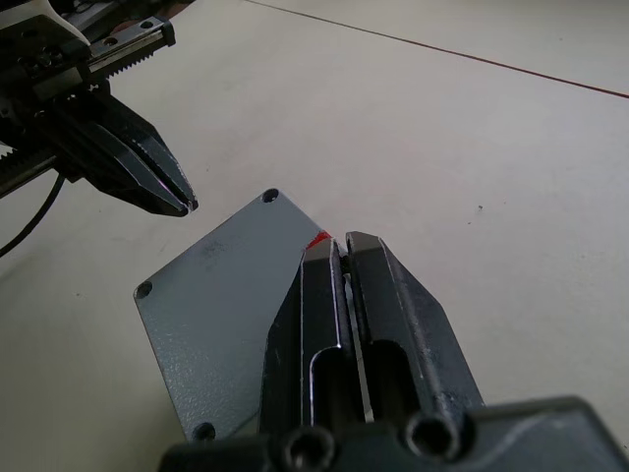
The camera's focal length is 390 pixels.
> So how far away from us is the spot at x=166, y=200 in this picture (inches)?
The spot at x=166, y=200 sits about 5.5 in away.
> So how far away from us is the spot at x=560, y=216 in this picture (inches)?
The spot at x=560, y=216 sits about 7.0 in away.
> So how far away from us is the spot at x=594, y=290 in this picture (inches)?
The spot at x=594, y=290 sits about 6.0 in away.
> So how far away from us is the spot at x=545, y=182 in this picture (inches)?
The spot at x=545, y=182 sits about 7.4 in away.
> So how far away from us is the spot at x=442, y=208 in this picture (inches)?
The spot at x=442, y=208 sits about 7.7 in away.
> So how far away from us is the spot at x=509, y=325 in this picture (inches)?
The spot at x=509, y=325 sits about 6.0 in away.
